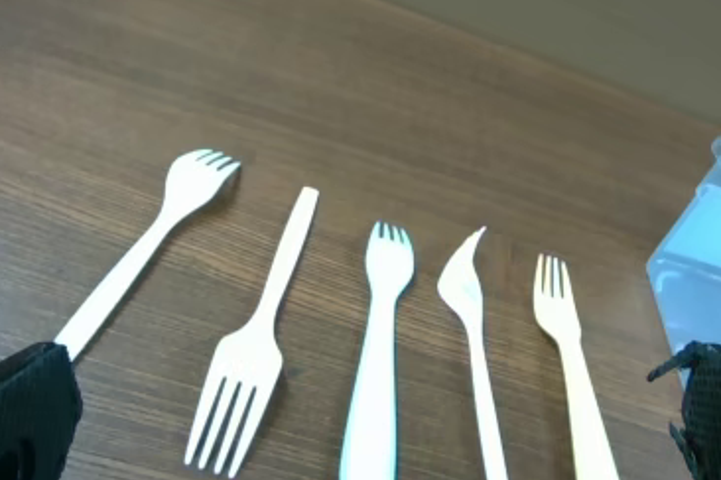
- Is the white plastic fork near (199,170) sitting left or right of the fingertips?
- With respect to the fingers, the white plastic fork near (199,170) is located on the left.
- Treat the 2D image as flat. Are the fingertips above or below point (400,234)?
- In the 2D image, the fingertips are below point (400,234).
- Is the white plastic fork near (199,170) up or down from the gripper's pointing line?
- In the gripper's own frame, pointing straight at the white plastic fork near (199,170) requires the gripper to move down.
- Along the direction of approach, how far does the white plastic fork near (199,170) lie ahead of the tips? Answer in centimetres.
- Depth-wise, along the approach, the white plastic fork near (199,170) lies in front of the fingers by 22.5 centimeters.
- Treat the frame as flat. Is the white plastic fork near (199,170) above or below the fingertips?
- In the frame, the white plastic fork near (199,170) is above the fingertips.
